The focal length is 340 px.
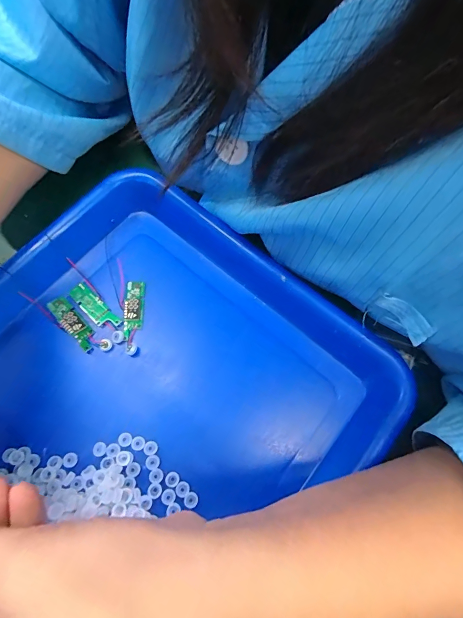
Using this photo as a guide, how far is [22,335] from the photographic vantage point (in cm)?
23.5

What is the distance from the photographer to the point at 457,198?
0.412ft

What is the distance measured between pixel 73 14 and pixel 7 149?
0.084m

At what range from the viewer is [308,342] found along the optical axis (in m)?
0.252

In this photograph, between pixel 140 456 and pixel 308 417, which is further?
pixel 308 417

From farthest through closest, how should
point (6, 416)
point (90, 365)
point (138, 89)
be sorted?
point (90, 365) → point (6, 416) → point (138, 89)

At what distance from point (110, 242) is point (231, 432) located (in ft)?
0.544

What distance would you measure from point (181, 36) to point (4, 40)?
11.3 cm

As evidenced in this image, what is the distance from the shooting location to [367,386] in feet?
0.705

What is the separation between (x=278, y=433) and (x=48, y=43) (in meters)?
0.282

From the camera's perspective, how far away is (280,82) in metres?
0.144

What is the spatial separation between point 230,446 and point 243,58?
0.772ft

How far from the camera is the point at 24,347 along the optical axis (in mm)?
236

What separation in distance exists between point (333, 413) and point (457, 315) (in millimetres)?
100

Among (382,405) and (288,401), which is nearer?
(382,405)

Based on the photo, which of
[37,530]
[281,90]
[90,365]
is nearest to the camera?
[37,530]

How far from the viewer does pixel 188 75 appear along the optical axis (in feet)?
0.575

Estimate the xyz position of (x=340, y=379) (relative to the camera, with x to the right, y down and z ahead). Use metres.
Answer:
(0.073, 0.047, 0.229)

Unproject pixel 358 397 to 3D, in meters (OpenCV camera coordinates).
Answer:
(0.080, 0.056, 0.216)

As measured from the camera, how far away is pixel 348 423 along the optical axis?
0.212m

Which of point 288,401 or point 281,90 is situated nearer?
point 281,90

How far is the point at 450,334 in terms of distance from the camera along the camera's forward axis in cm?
16.4

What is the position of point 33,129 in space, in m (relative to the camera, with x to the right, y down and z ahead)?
(-0.119, -0.108, 0.205)
